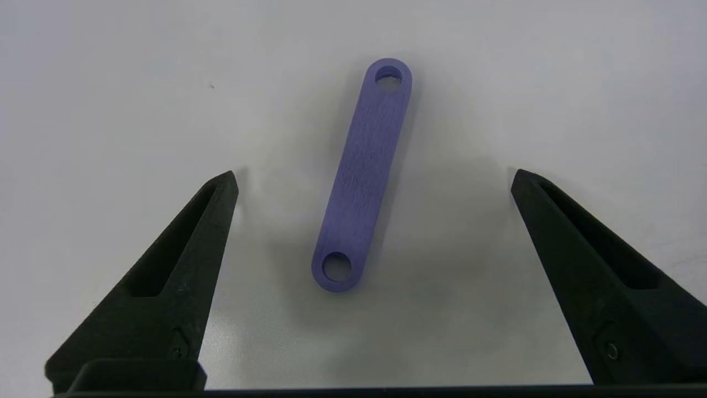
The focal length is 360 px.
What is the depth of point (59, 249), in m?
0.136
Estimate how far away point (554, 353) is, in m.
0.118
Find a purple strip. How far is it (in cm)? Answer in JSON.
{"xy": [379, 115], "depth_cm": 13.1}
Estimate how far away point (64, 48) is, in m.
0.154
